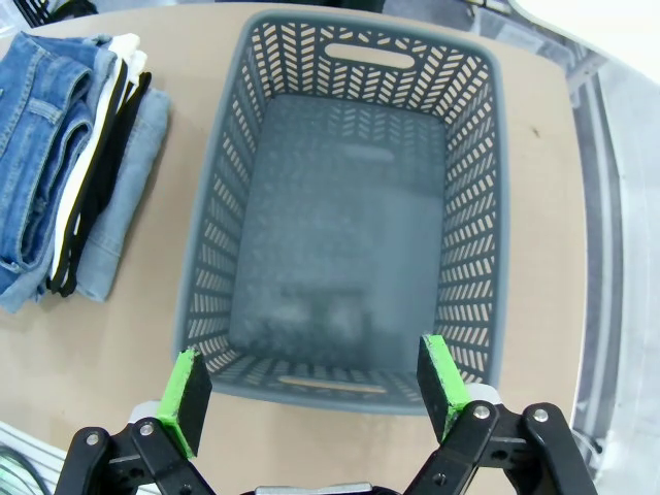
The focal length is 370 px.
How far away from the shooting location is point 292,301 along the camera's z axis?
0.356 meters

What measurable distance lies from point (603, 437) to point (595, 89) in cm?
172.2

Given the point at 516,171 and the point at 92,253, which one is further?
the point at 516,171

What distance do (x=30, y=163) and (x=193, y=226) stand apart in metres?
0.176

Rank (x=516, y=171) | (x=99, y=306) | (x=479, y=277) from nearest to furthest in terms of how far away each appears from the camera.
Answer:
1. (x=479, y=277)
2. (x=99, y=306)
3. (x=516, y=171)

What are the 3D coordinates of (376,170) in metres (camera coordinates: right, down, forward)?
(0.050, -0.089, 0.381)

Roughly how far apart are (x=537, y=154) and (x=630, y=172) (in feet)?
4.754

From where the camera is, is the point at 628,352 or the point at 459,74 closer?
the point at 459,74

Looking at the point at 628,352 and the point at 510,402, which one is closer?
the point at 510,402

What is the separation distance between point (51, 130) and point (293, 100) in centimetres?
25.3

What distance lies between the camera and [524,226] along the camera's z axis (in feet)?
1.270

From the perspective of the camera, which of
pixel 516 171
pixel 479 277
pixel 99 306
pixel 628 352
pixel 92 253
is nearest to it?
pixel 479 277

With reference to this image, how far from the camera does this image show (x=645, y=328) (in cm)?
109.5

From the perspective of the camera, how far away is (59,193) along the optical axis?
0.258 metres

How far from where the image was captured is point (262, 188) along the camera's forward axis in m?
0.371

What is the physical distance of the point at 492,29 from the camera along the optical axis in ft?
4.520

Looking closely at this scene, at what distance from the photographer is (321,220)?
1.213 feet

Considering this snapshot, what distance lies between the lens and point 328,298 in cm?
35.9

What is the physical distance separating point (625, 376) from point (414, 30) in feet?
5.251

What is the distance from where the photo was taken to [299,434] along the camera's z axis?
0.341 meters

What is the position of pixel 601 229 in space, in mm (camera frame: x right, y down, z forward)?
(1222, -121, 1367)

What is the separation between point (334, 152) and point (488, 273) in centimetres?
20.4

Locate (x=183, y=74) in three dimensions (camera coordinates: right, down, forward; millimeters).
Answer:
(-177, -220, 394)
